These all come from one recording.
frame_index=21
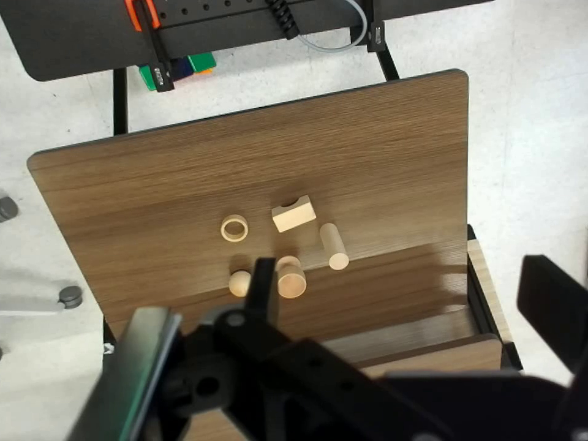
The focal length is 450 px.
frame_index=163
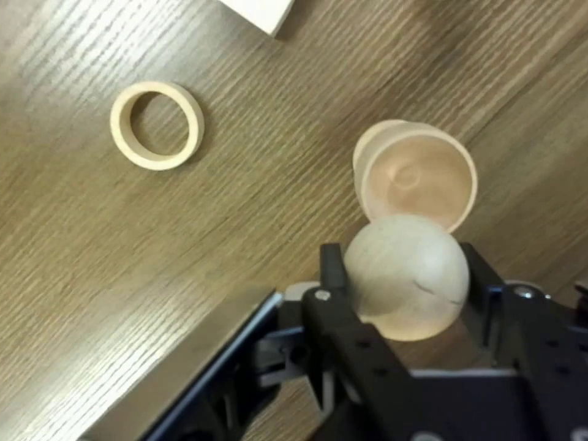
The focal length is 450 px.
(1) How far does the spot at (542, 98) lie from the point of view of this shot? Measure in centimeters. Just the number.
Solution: 21.6
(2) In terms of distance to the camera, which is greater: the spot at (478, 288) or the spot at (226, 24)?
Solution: spot at (226, 24)
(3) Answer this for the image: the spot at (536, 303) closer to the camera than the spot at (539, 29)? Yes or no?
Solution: yes
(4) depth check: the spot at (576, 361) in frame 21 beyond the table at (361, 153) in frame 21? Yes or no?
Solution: no
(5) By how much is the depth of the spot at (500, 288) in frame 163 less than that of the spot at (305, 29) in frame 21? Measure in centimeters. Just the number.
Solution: 45.0
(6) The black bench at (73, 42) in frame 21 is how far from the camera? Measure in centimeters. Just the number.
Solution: 56.7
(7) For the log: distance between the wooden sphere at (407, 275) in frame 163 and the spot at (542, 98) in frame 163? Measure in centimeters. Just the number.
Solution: 14.3
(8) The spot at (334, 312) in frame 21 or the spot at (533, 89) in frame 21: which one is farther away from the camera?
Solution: spot at (533, 89) in frame 21
